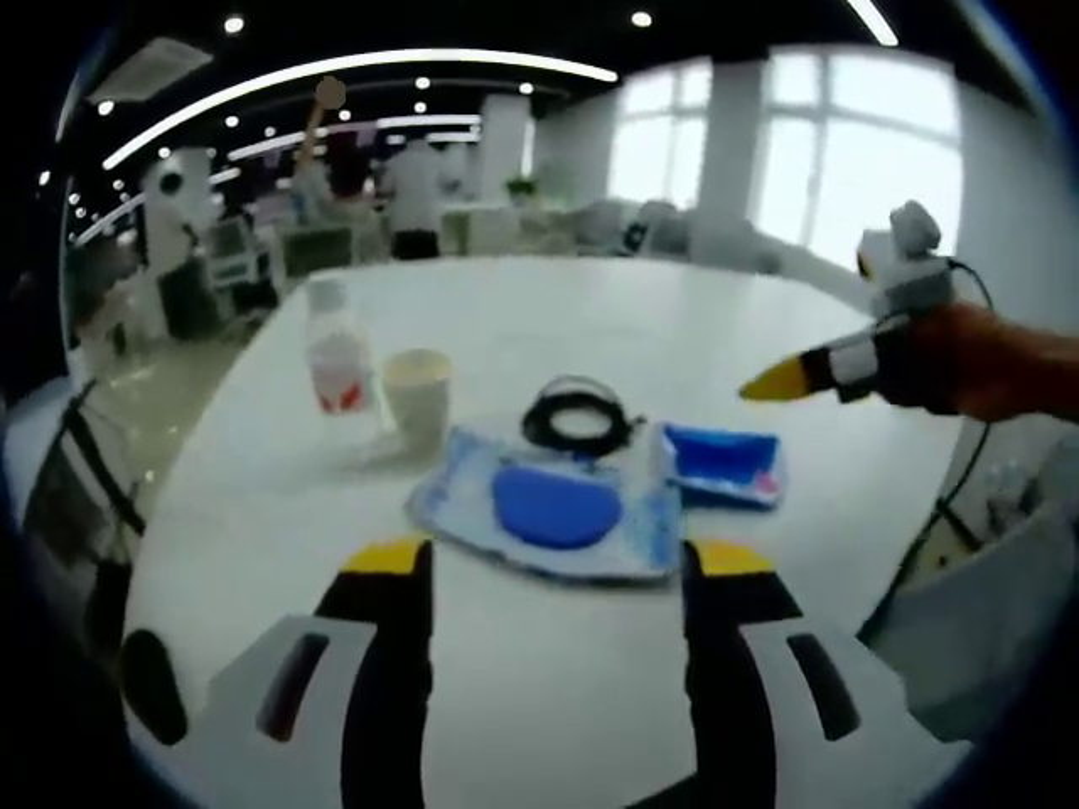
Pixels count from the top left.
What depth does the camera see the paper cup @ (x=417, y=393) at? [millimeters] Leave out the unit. 285
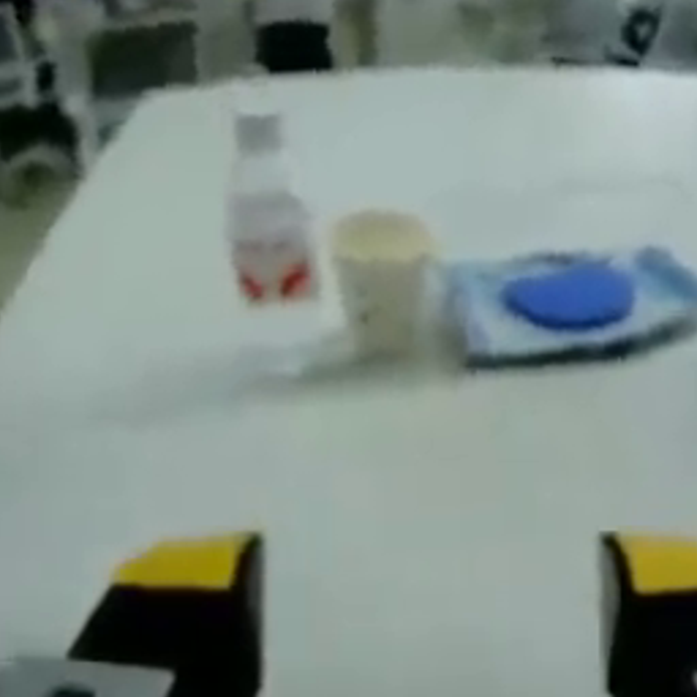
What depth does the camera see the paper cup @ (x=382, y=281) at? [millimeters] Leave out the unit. 355
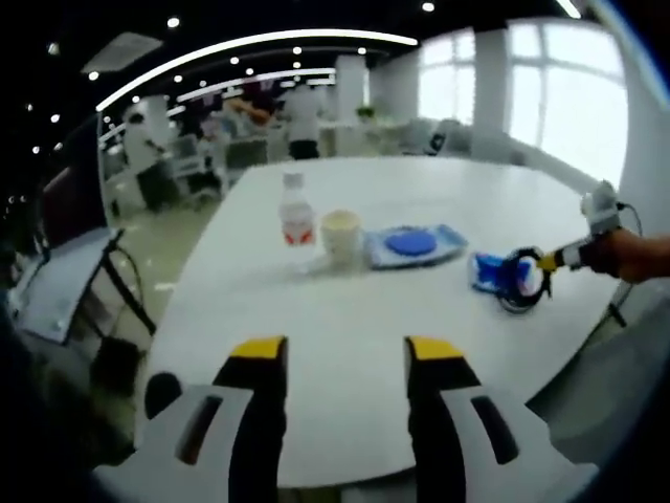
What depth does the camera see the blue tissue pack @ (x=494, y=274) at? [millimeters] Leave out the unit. 336
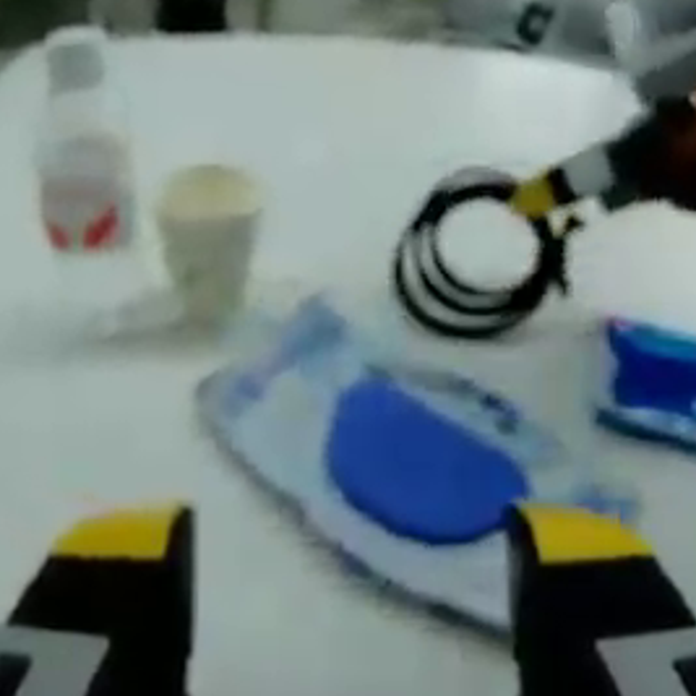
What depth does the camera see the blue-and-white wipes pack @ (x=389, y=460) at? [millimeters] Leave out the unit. 255
